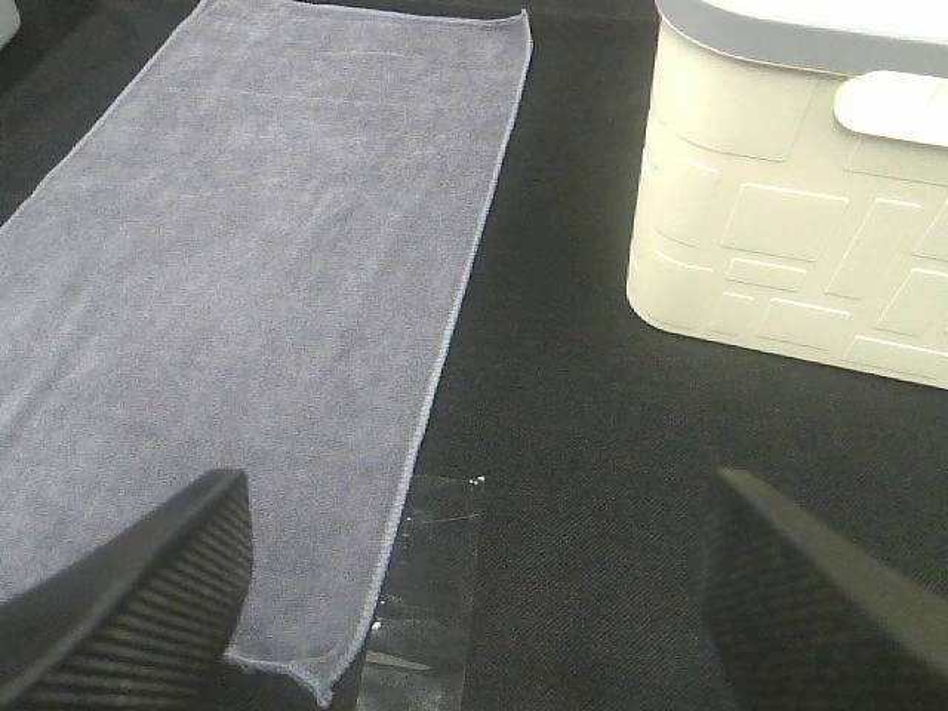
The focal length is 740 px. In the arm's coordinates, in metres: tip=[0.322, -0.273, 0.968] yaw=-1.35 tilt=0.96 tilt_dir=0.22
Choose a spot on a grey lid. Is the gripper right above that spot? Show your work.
Grey lid: pixel (808, 33)
Spot straight below the gripper: below the image
Error right in the image ≈ 0.129 m
Error up in the image ≈ 0.208 m
Image right, in the arm's axes = (cos(yaw), sin(yaw)) = (cos(-1.35), sin(-1.35)) = (0.219, -0.976)
Image up, in the arm's axes = (-sin(yaw), cos(yaw)) = (0.976, 0.219)
Move = error right × image right + error up × image up = 0.129 × (0.219, -0.976) + 0.208 × (0.976, 0.219) = (0.231, -0.080) m
New position = tip + move = (0.322, -0.273) + (0.231, -0.080) = (0.553, -0.353) m
Length of the move = √(0.231² + (-0.080)²) = 0.244 m
Lined up (within 0.02 m)? 0.244 ≥ 0.02, so no
